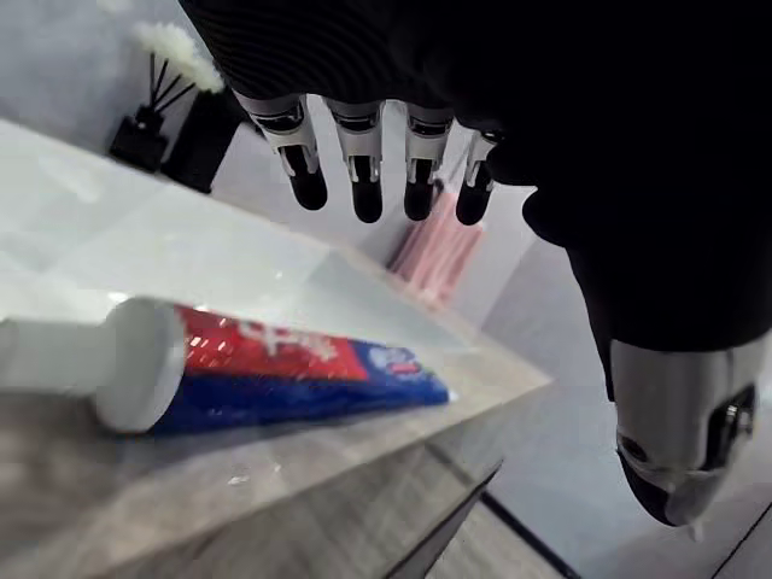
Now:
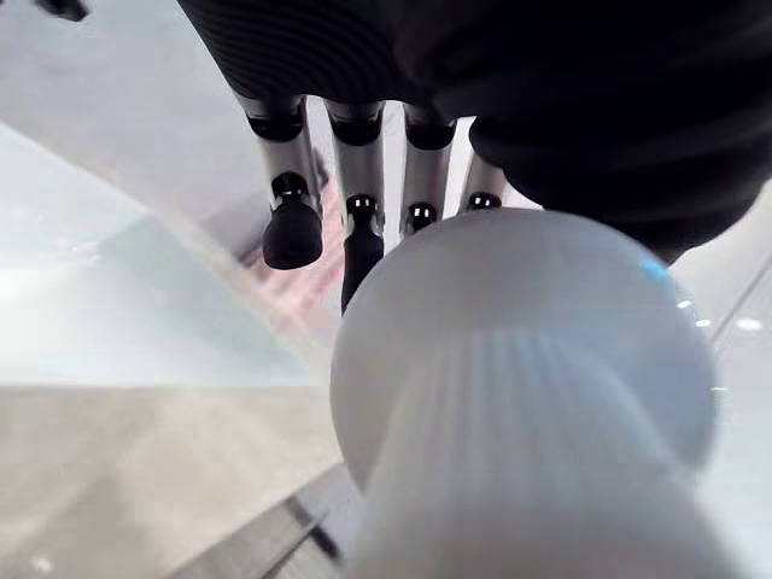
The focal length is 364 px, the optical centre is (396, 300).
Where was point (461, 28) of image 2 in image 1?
on the gripper
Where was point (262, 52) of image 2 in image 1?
on the gripper
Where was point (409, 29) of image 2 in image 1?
on the gripper
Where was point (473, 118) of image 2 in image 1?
on the gripper
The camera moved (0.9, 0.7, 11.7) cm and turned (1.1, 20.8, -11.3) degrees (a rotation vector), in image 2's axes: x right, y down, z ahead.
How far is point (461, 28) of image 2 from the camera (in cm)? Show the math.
In image 1: it moves with the camera, so can't triangulate
Depth ≈ 5.2 cm
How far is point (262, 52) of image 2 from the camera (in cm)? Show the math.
In image 1: it moves with the camera, so can't triangulate
Depth ≈ 7.2 cm
